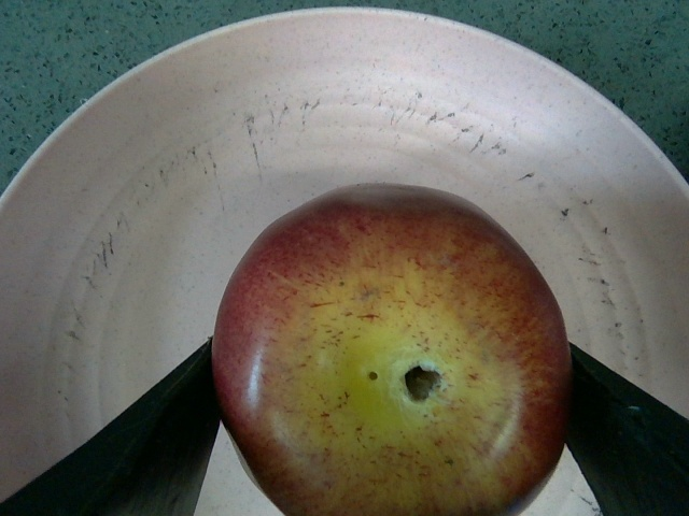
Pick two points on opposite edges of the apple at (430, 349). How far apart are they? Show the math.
Physical size ≈ 6.7 cm
Edge pixels: (213, 348), (568, 350)
Apparent size = √((568 - 213)² + (350 - 348)²) = 355 px
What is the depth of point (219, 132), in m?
0.16
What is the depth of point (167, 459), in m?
0.07
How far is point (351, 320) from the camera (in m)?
0.07
